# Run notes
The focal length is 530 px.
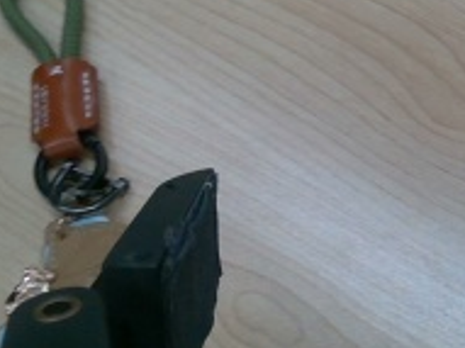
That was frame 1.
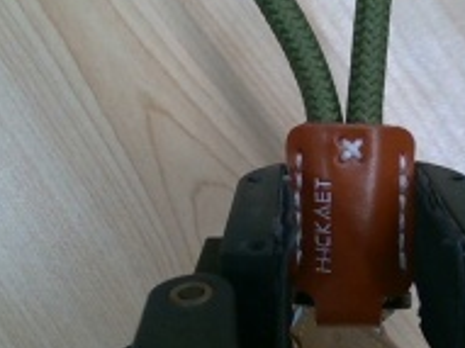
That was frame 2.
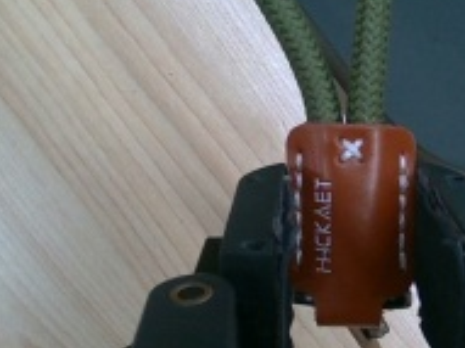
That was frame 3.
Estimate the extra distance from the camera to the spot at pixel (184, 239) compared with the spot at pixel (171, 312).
17.9 cm

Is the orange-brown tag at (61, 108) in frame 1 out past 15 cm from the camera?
yes

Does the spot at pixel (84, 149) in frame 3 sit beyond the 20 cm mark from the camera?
yes

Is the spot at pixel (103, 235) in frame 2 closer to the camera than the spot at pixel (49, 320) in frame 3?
yes

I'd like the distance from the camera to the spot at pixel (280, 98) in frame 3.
24.8 cm

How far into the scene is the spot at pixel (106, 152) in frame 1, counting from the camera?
20.1 cm

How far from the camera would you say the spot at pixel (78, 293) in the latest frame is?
24.9 cm

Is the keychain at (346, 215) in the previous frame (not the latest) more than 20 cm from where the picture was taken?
no

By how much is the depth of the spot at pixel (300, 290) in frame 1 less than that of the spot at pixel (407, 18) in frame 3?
6.8 cm

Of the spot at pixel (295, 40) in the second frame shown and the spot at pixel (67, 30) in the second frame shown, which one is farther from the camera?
the spot at pixel (67, 30) in the second frame shown

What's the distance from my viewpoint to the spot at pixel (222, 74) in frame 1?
21.7 cm

